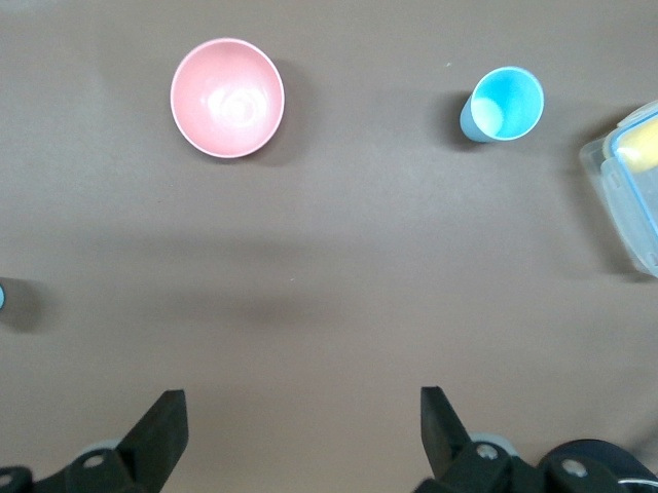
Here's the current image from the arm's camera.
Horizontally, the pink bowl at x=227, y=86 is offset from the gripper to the left.
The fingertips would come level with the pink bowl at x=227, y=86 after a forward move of 360 millimetres.
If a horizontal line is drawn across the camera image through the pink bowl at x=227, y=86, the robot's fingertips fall below it.
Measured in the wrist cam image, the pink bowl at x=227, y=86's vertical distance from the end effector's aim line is 222 millimetres up.
